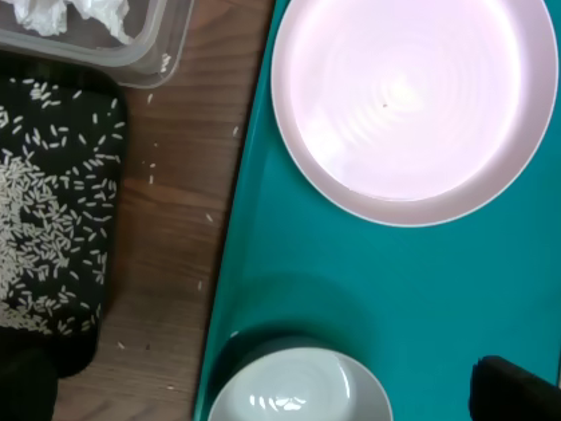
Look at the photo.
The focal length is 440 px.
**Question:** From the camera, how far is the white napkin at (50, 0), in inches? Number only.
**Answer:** 9.4

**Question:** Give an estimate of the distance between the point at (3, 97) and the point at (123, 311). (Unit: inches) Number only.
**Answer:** 6.3

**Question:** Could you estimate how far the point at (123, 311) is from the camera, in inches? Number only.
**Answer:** 11.7

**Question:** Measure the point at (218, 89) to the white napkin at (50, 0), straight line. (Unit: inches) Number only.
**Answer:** 4.2

